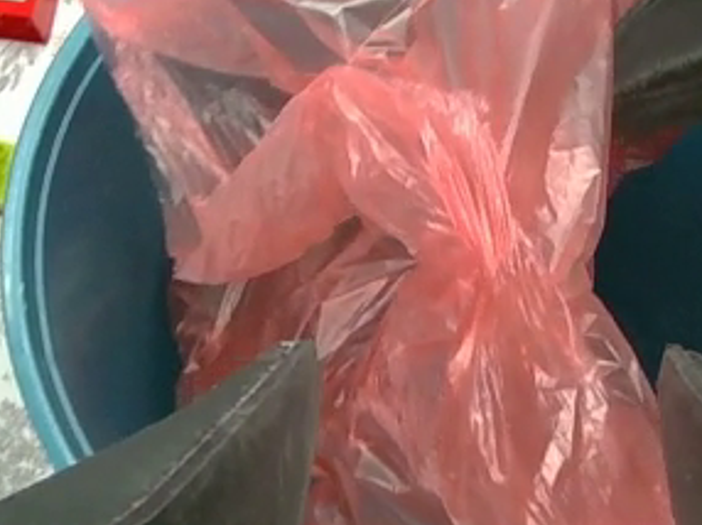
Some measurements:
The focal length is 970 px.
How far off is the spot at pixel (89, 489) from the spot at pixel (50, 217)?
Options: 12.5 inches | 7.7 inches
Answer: 7.7 inches
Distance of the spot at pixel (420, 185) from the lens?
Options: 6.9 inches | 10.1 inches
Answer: 6.9 inches
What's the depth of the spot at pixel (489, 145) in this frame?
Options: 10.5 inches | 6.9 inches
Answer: 6.9 inches
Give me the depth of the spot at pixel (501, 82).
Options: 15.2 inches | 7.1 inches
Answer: 7.1 inches
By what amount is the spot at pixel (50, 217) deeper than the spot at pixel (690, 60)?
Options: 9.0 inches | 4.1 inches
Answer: 4.1 inches
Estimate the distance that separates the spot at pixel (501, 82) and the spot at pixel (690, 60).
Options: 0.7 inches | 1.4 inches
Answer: 1.4 inches
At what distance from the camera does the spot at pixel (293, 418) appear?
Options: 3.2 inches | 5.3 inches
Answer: 5.3 inches
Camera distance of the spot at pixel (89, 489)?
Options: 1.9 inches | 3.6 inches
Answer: 3.6 inches
